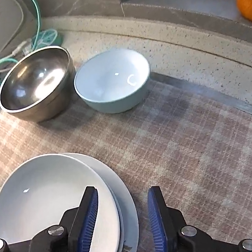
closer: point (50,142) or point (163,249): point (163,249)
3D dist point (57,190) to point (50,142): 0.087 m
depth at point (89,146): 0.296 m
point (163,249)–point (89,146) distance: 0.237 m
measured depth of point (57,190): 0.265 m
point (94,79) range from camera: 0.310 m
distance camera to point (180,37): 0.388 m
